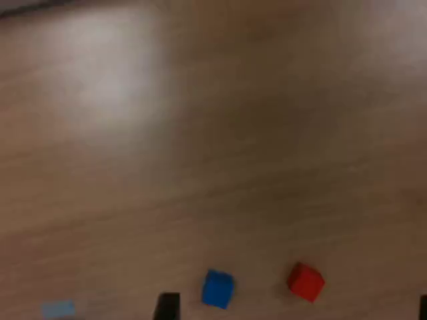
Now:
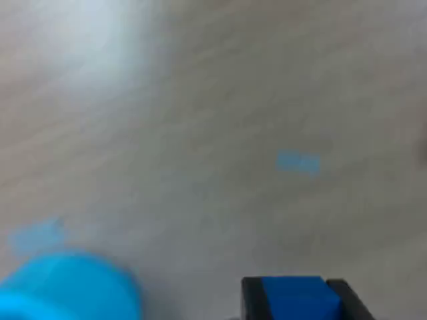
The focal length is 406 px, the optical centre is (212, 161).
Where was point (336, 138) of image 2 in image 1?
[238, 277]
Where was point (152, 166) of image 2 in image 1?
[140, 277]
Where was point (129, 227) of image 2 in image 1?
[121, 307]
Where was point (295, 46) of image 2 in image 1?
[223, 230]
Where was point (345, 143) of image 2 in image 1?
[242, 281]
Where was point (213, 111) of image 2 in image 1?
[178, 254]
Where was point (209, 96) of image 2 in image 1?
[177, 246]
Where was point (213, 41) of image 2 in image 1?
[183, 221]
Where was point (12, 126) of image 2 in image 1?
[69, 245]
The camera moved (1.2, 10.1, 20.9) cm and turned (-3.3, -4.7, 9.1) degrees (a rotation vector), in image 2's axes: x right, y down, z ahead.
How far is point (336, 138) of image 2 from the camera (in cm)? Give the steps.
In image 1: (238, 277)
Lens distortion: small
With the camera's turn undone = (238, 277) rotated by (3.3, 4.7, -9.1) degrees = (287, 245)
Disparity in y = 245 - 138 = 107 px
Pixels from centre = 245 - 161 = 84 px
Depth = (focal length * move down - pixels from centre * move ahead) / disparity = (406 * 10.1 - 84 * 20.9) / 107 = (4100.6 - 1755.6) / 107 = 2345 / 107 = 21.9 cm
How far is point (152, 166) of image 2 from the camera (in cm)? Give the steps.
In image 1: (140, 277)
Lens distortion: small
With the camera's turn undone = (140, 277) rotated by (3.3, 4.7, -9.1) degrees = (192, 258)
Disparity in y = 258 - 166 = 92 px
Pixels from centre = 258 - 161 = 97 px
Depth = (focal length * move down - pixels from centre * move ahead) / disparity = (406 * 10.1 - 97 * 20.9) / 92 = (4100.6 - 2027.3) / 92 = 2073.3 / 92 = 22.5 cm
